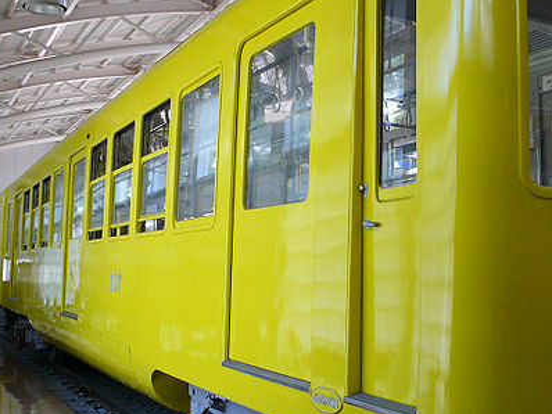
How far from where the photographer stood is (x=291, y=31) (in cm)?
398

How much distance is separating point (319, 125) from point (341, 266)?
67 centimetres

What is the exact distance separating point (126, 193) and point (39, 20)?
34.5ft

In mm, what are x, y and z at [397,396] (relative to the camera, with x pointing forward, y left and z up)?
(2919, -436, -684)

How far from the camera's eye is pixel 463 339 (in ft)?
8.46

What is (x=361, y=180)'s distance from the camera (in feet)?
10.6

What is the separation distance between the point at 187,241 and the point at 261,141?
111 centimetres

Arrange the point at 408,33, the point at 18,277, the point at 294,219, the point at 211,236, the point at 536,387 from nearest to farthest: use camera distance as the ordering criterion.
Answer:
1. the point at 536,387
2. the point at 408,33
3. the point at 294,219
4. the point at 211,236
5. the point at 18,277

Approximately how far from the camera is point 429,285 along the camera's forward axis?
2.76 metres

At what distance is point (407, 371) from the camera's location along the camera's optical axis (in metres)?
2.87

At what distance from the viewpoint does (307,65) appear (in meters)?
3.81

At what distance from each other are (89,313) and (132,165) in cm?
186

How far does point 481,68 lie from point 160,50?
660 inches

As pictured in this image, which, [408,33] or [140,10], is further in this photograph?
[140,10]

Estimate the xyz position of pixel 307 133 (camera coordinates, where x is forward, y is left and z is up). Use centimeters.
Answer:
(374, -14, 33)

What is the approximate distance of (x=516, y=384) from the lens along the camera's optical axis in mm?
2542

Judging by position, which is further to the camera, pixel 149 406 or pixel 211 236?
pixel 149 406

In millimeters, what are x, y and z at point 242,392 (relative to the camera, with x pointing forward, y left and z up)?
(4118, 164, -923)

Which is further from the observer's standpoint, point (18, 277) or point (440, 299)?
point (18, 277)

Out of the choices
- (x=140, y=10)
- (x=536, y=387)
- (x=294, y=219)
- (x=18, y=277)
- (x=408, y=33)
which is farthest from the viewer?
(x=140, y=10)

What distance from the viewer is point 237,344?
13.9ft

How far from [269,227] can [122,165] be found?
3207 millimetres

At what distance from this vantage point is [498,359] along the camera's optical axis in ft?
8.31
